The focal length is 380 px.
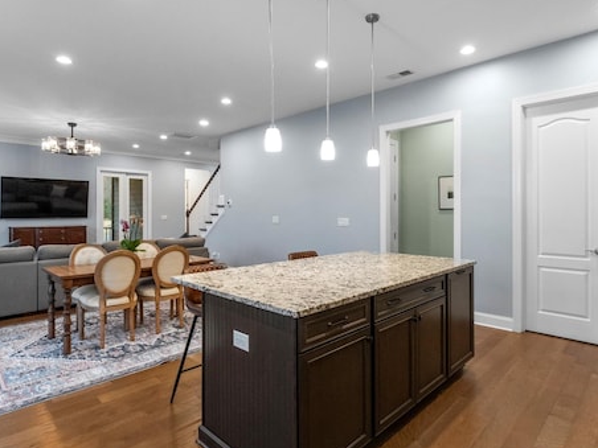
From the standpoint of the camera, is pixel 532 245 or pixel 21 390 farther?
pixel 532 245

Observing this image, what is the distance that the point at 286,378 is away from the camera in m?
1.66

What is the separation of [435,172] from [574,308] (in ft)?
8.49

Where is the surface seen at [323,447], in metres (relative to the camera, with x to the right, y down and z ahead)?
(0.12, 1.02, 1.74)

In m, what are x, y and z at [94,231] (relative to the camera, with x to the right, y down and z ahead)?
(-5.00, 0.18, 9.70)

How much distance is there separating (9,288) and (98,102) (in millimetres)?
2759

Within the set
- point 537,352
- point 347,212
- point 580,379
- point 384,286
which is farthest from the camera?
point 347,212

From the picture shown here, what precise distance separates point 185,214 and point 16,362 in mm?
8035

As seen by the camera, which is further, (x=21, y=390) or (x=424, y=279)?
(x=21, y=390)

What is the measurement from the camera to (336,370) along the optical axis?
179 cm

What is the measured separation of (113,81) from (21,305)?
116 inches

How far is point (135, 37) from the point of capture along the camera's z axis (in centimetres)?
359

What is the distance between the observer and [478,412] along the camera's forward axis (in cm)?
237

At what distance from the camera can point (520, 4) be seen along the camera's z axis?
111 inches

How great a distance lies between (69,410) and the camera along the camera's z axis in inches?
104

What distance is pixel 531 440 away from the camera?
207cm

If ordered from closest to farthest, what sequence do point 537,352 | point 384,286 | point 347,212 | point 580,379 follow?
1. point 384,286
2. point 580,379
3. point 537,352
4. point 347,212

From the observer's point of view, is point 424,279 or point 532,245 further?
point 532,245

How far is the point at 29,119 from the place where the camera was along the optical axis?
6684 millimetres

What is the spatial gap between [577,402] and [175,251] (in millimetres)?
3728

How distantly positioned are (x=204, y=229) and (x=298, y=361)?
27.3 ft

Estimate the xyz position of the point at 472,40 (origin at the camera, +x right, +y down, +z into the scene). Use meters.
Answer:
(1.67, -1.76, 3.45)

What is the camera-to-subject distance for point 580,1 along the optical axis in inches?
108
